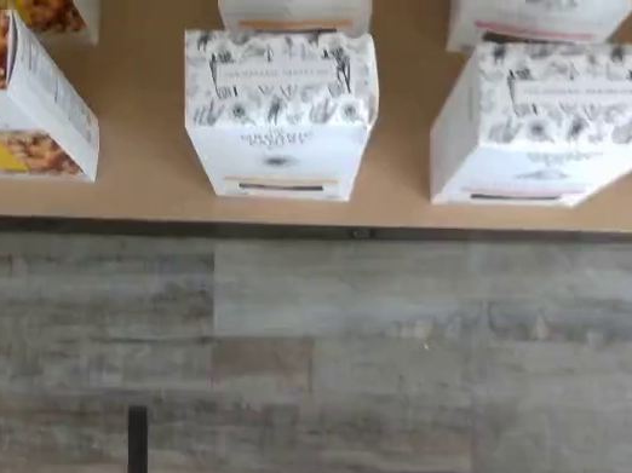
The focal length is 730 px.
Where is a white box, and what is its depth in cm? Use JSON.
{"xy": [283, 105], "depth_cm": 46.7}
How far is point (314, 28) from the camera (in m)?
0.608
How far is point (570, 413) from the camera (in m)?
0.681
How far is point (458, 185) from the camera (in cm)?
57.0
